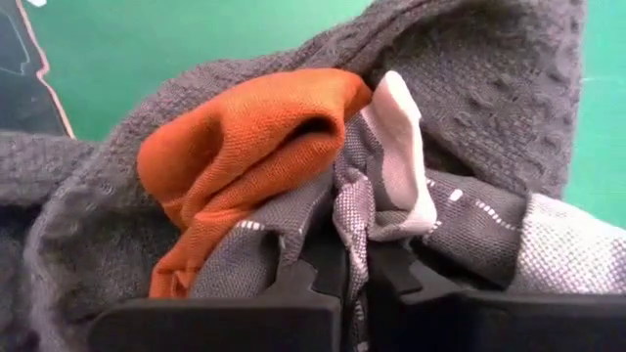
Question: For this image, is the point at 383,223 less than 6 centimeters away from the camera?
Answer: No.

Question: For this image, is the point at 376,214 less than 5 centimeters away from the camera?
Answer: No.

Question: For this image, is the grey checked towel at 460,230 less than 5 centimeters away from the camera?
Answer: No.

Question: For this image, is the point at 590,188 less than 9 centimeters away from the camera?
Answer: No.

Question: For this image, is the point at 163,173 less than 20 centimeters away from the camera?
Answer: Yes.

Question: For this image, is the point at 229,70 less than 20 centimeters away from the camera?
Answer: Yes.

